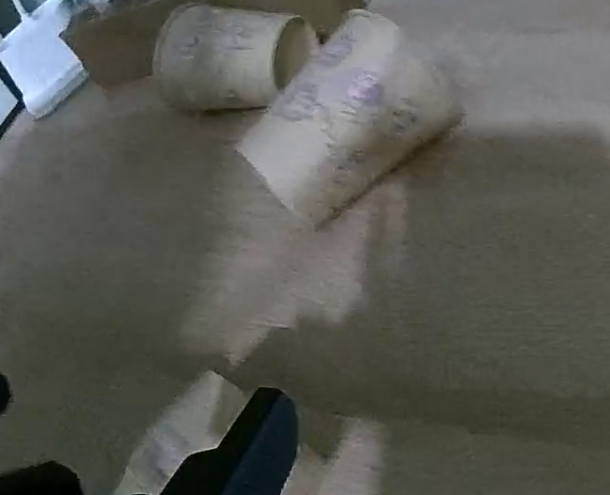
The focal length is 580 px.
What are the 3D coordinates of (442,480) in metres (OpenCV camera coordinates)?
(0.042, 0.078, 0.177)

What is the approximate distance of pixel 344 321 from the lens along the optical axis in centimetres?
23.2

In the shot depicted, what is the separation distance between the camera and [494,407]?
183mm

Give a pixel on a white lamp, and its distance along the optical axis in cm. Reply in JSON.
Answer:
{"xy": [42, 56], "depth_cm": 51.4}

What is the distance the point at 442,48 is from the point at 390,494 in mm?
244

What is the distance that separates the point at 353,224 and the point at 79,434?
0.563 ft

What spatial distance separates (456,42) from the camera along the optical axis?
0.312 m

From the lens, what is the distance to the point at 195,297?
0.279 m

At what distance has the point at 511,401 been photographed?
0.181 metres

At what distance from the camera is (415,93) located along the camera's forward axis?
23.1cm

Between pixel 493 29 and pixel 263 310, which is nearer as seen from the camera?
pixel 263 310

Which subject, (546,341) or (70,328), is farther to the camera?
(70,328)

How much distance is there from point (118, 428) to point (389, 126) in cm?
18.3

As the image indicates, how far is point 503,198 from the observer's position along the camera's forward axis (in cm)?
23.2

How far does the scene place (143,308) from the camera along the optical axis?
0.956 feet

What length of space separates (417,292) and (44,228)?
0.950ft

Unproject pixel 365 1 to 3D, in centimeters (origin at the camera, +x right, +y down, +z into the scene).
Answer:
(3.5, -17.1, 37.9)

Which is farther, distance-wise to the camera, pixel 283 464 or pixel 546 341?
pixel 546 341
